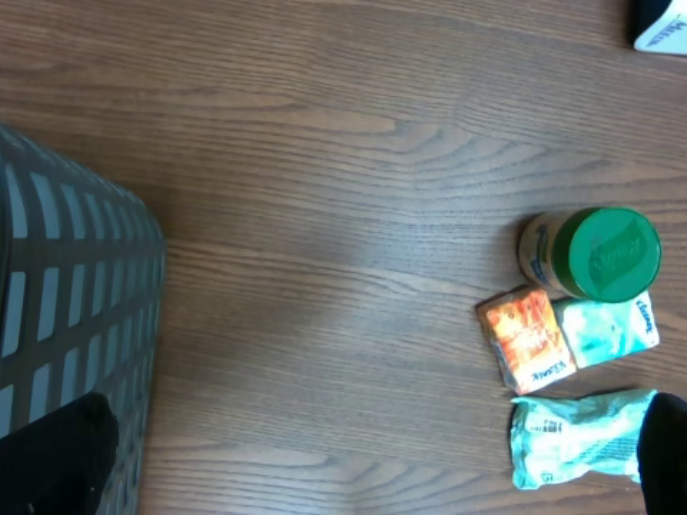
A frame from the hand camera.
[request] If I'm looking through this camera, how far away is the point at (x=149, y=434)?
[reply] 385 mm
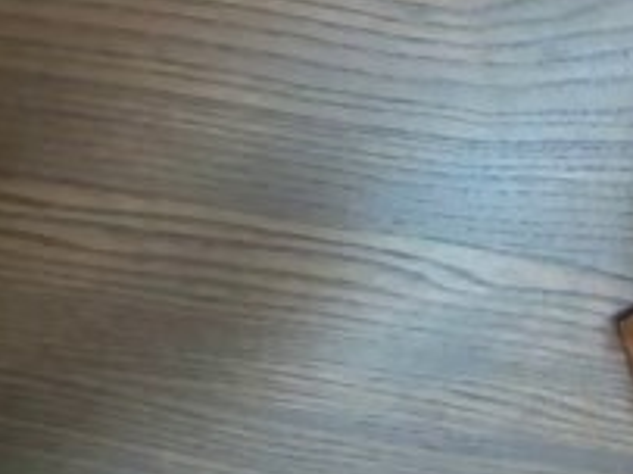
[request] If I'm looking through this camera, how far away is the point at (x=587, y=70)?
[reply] 382 mm
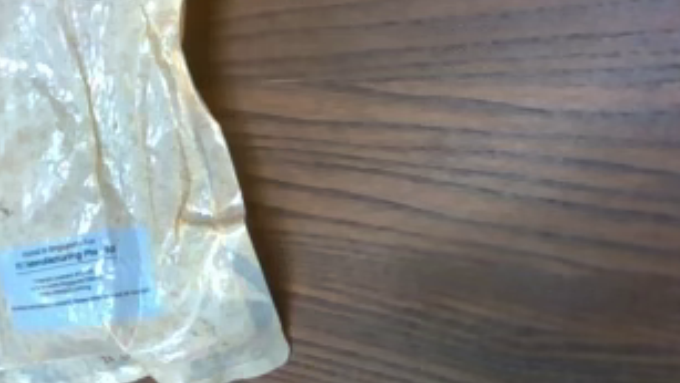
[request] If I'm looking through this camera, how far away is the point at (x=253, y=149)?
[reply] 259 mm
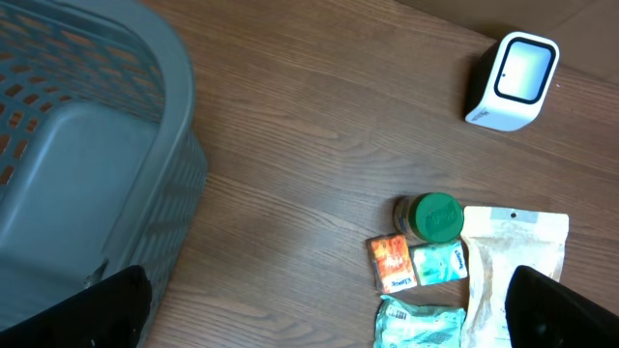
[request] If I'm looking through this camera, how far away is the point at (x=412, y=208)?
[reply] 413 mm
